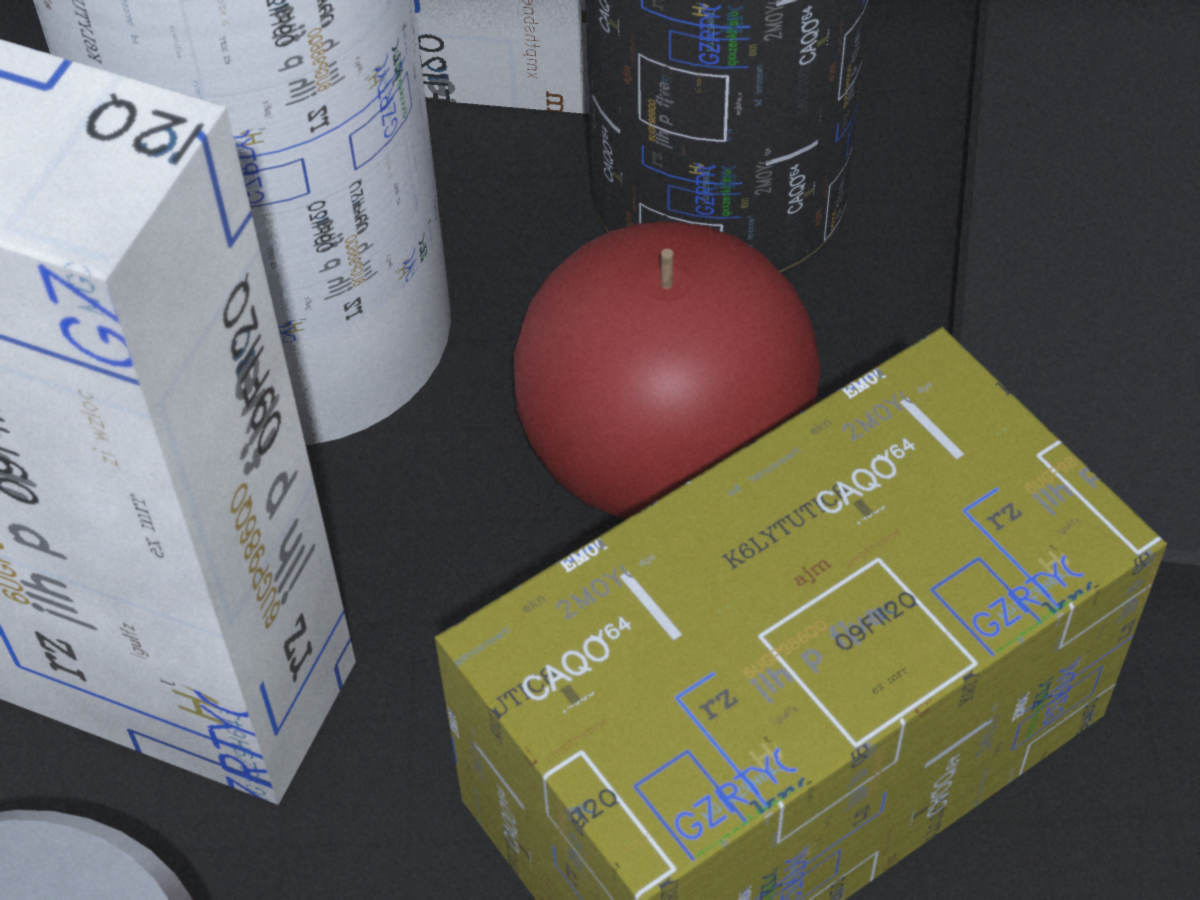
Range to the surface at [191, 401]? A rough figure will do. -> About 35 centimetres.
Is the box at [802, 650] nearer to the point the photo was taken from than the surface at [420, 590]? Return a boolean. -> True
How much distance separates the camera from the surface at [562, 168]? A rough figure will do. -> About 56 centimetres.
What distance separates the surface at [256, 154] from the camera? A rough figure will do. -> About 43 centimetres.
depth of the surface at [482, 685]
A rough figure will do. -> About 39 centimetres.
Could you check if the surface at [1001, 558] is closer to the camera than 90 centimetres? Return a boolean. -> True
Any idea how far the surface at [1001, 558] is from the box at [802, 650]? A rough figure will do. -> About 4 centimetres.
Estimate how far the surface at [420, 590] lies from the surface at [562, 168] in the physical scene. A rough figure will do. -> About 13 centimetres.
